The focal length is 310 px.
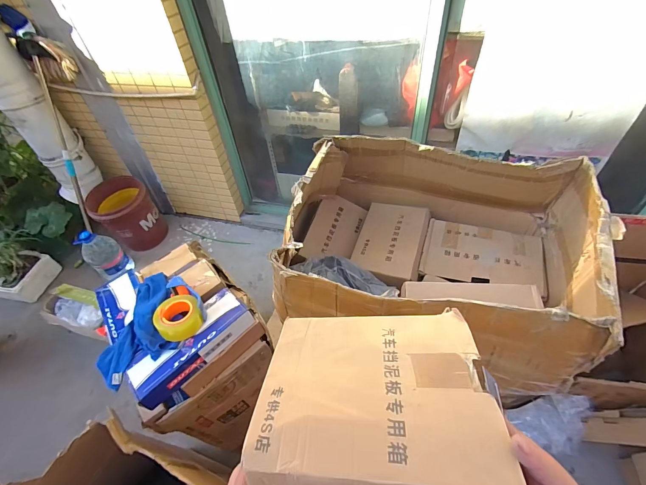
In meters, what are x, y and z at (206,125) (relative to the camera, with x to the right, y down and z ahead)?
(-0.545, -0.545, 1.455)

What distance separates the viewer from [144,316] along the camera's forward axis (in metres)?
0.763

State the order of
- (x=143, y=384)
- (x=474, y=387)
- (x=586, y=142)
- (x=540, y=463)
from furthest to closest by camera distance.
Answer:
(x=586, y=142), (x=143, y=384), (x=474, y=387), (x=540, y=463)

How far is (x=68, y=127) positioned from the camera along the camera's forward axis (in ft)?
5.214

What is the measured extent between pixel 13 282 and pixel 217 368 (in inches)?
59.97

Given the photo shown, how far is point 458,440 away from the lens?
0.288 meters

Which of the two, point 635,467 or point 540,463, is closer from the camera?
point 540,463

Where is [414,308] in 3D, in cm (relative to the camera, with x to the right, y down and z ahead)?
(16.6, 12.0, 56.6)

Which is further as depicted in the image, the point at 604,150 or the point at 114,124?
the point at 114,124

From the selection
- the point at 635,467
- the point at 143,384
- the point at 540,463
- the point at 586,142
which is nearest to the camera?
the point at 540,463

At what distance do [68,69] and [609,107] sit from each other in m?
2.168

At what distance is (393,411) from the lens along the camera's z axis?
0.311 m

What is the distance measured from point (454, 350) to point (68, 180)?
1.904 metres

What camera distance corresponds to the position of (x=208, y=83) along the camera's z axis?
1388 millimetres

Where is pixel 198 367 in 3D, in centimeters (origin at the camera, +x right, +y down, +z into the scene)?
(-29.6, 29.8, 74.0)

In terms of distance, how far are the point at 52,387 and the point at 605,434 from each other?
2029 millimetres

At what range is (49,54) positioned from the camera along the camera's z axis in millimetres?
1333

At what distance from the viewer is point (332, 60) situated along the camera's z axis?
4.015ft

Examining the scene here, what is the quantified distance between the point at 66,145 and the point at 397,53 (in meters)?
1.599

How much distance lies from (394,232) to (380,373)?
0.727 meters

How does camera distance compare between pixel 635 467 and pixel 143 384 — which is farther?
pixel 635 467

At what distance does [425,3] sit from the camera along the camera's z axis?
102.7 cm

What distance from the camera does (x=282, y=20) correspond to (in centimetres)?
122.3
